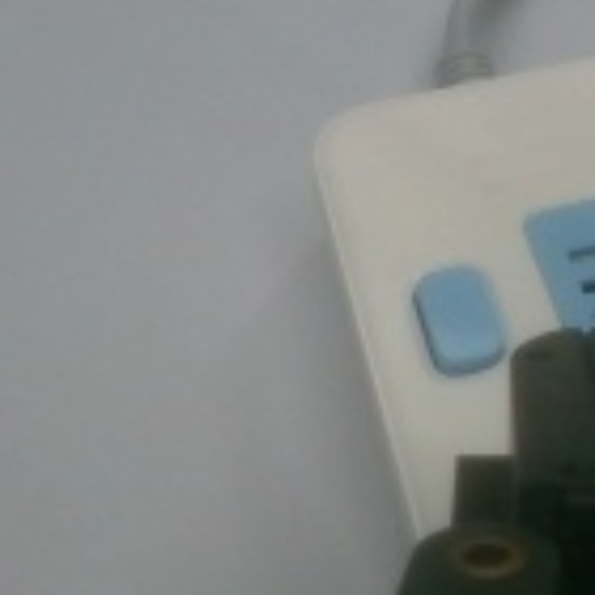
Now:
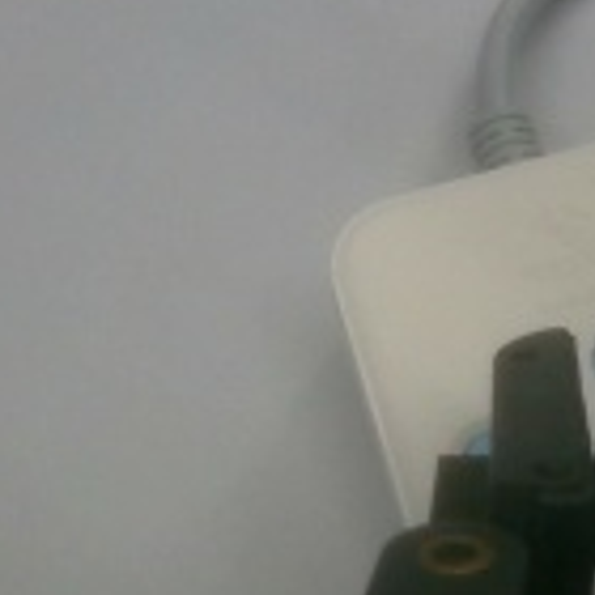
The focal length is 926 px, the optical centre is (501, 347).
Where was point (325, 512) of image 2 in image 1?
[301, 372]
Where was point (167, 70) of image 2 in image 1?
[186, 24]
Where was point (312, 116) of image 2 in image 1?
[307, 64]
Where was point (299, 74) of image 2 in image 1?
[298, 31]
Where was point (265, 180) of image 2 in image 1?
[265, 113]
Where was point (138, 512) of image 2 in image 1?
[142, 366]
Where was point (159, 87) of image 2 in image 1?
[178, 37]
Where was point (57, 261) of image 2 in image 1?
[84, 170]
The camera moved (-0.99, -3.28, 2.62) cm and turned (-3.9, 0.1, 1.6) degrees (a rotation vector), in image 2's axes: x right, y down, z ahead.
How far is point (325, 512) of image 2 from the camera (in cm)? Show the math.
In image 1: (301, 372)
Lens distortion: small
With the camera's turn undone = (301, 372) rotated by (3.9, -0.1, -1.6) degrees = (299, 315)
Shift in y = 315 - 512 = -197 px
Pixels from centre = 315 - 347 = -32 px
Depth = (focal length · move down - pixels from centre · move ahead) / shift = (926 · (-3.28) - (-32) · 2.62) / (-197) = (-3037.28 - (-83.84)) / (-197) = -2953.44 / (-197) = 15.0 cm
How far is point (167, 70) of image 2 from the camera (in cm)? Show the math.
In image 1: (186, 24)
Lens distortion: small
With the camera's turn undone = (186, 24) rotated by (3.9, -0.1, -1.6) degrees = (166, -39)
Shift in y = -39 - 70 = -109 px
Pixels from centre = -39 - 347 = -386 px
Depth = (focal length · move down - pixels from centre · move ahead) / shift = (926 · (-3.28) - (-386) · 2.62) / (-109) = (-3037.28 - (-1011.32)) / (-109) = -2025.96 / (-109) = 18.6 cm
